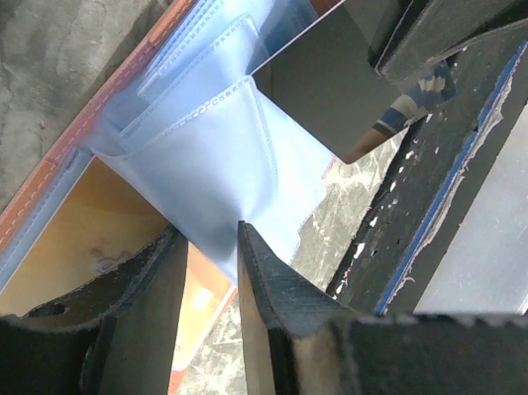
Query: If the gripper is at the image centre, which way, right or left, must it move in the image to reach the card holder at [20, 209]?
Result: left
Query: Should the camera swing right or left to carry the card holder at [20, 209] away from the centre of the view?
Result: right
